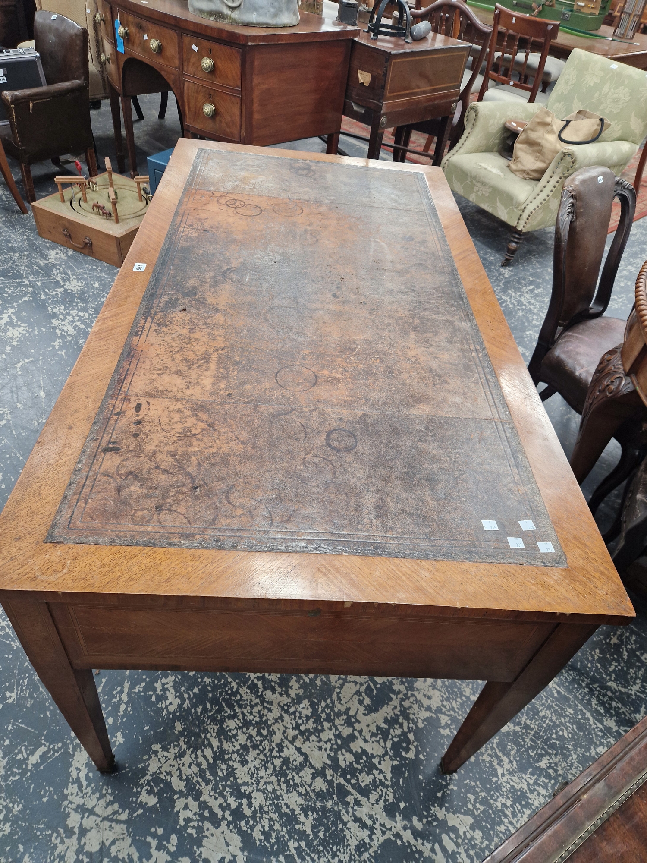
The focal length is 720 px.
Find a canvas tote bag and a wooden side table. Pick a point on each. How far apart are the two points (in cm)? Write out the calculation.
Canvas tote bag: at (552, 140), depth ~ 283.4 cm
Wooden side table: at (402, 84), depth ~ 274.5 cm
Difference across the image ~ 62.1 cm
Depth difference = 283.4 - 274.5 = 8.9 cm
Straight-line distance = sqrt(difference across the image**2 + depth difference**2) = sqrt(62.1**2 + 8.9**2) = 62.7 cm
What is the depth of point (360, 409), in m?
1.47
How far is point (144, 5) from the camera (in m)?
2.56
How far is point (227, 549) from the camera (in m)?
1.27
